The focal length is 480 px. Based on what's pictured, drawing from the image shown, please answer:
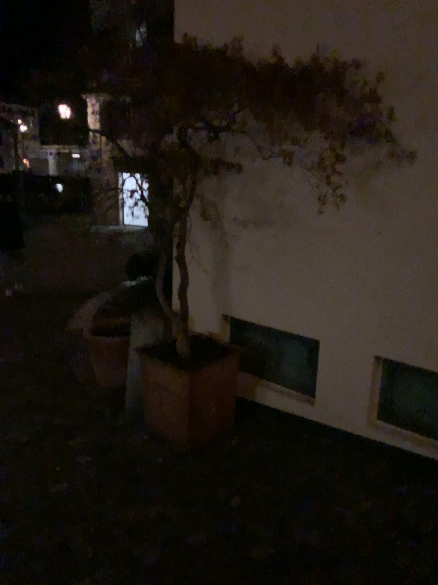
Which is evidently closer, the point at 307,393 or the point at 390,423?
the point at 390,423

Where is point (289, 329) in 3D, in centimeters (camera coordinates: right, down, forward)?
(45, 27, 299)

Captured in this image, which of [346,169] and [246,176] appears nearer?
[346,169]

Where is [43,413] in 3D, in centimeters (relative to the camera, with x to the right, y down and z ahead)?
(-124, 90, 340)

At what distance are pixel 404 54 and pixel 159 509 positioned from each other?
2481mm

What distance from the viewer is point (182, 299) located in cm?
329

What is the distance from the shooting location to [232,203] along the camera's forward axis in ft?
10.2

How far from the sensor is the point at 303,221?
9.28ft

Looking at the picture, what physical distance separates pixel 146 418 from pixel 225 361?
2.23 ft

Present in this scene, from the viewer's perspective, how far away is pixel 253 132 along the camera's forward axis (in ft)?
6.35

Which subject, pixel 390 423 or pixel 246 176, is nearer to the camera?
pixel 390 423

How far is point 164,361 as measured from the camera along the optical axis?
2.80m

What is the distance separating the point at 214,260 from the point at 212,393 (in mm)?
895

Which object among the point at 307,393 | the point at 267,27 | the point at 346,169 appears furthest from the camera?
the point at 307,393

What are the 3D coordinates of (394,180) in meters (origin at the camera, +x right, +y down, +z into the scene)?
(0.89, -0.53, 2.43)

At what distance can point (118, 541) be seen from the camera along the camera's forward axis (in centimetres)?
208

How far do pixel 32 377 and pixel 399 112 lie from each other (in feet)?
11.4

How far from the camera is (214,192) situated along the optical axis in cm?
313

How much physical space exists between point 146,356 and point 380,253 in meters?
1.47

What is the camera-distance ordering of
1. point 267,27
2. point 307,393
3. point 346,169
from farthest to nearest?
1. point 307,393
2. point 267,27
3. point 346,169

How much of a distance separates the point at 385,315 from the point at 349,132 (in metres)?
0.98

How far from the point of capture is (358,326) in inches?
106

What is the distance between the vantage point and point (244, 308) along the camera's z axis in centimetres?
322
